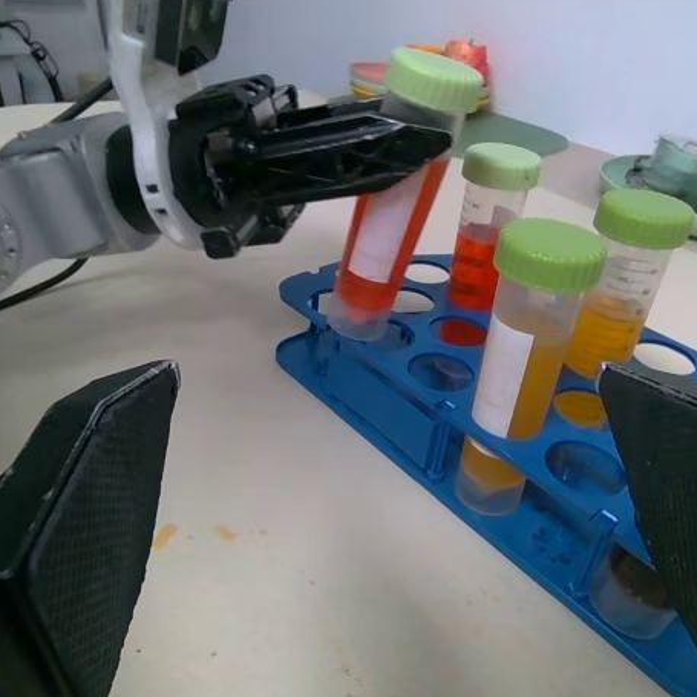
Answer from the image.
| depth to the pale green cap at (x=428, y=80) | 211 millimeters. |
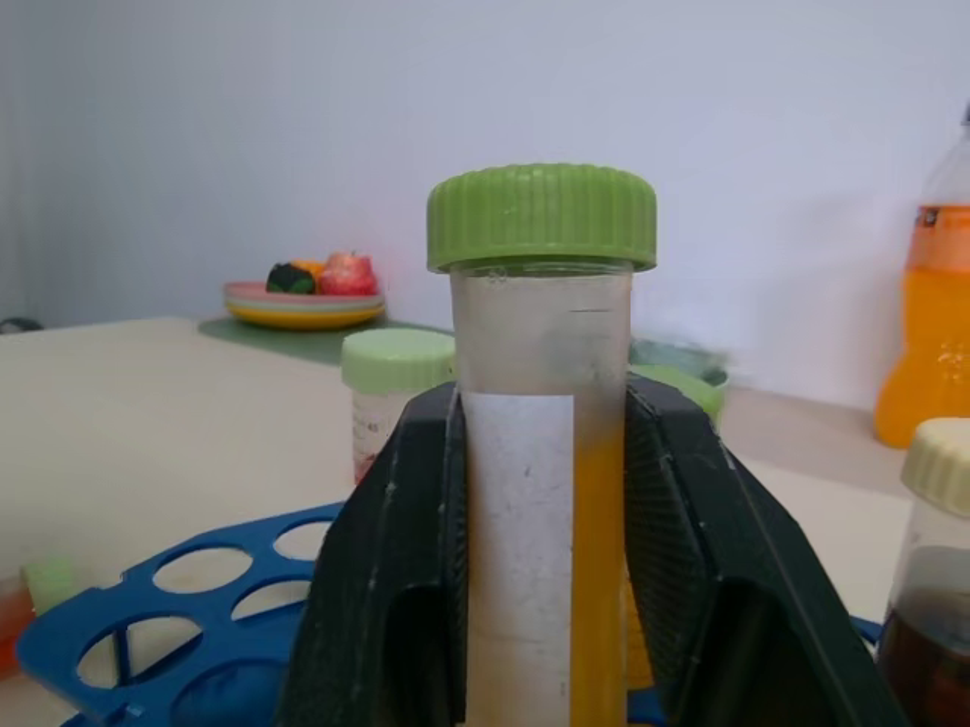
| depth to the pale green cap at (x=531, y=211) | 73 millimeters. |
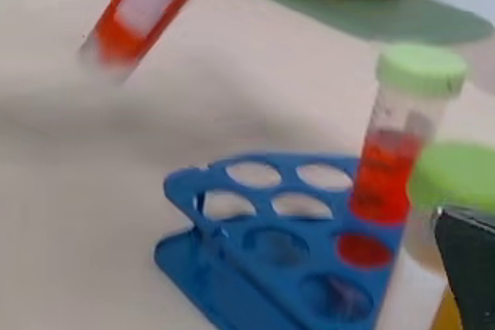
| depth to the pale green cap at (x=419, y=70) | 250 millimeters. |
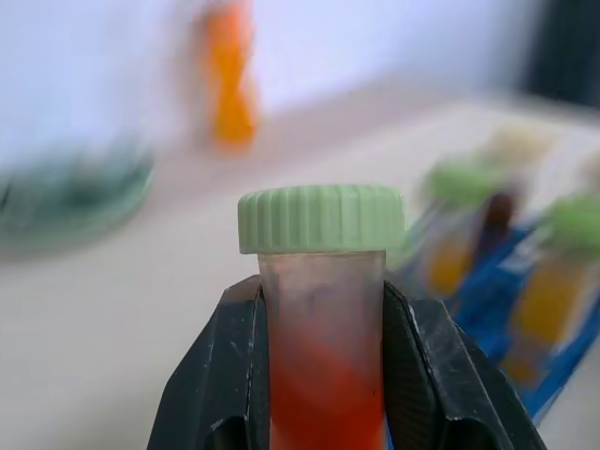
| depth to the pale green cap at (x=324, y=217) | 75 millimeters. |
